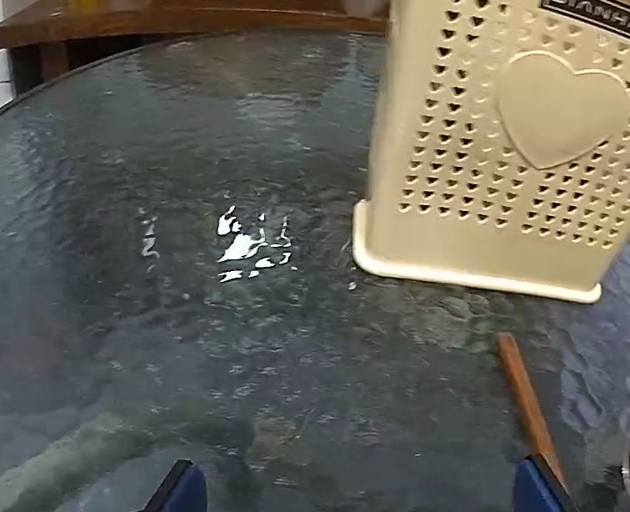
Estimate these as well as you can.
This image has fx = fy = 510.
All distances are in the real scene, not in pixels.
est. distance the spot at pixel x=332, y=397 to the spot at pixel x=376, y=267: 0.075 m
direct distance the spot at pixel x=539, y=17–the spot at pixel x=21, y=1: 0.894 m
the spot at pixel x=270, y=199 camera distance: 0.289 m
camera-to-spot at pixel x=539, y=17 distance: 0.157 m
the spot at pixel x=332, y=397 z distance from camera: 0.189 m
the spot at pixel x=21, y=1/the spot at pixel x=597, y=302 closer to camera: the spot at pixel x=597, y=302
the spot at pixel x=397, y=368 z distance from camera: 0.202 m
